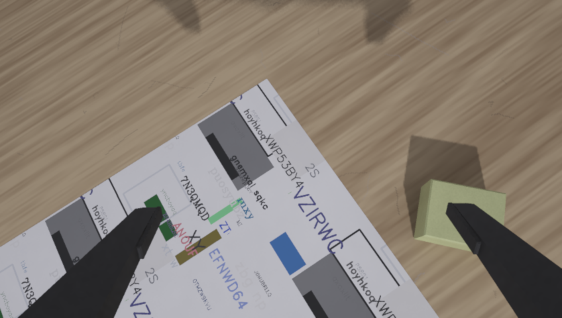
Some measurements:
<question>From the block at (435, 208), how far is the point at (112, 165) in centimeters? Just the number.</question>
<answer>19.8</answer>
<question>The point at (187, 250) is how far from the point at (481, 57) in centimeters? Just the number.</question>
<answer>21.9</answer>
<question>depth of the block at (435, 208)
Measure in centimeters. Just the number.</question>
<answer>19.0</answer>
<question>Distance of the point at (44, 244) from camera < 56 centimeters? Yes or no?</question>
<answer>yes</answer>
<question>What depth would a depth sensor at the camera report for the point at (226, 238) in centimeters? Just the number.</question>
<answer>22.0</answer>
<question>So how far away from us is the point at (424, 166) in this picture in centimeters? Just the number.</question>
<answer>22.0</answer>
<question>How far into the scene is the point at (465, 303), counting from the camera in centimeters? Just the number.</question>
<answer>19.7</answer>
